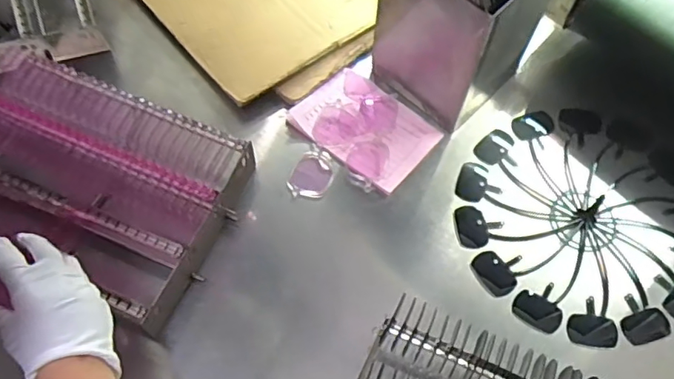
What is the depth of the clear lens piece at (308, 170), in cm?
69.0
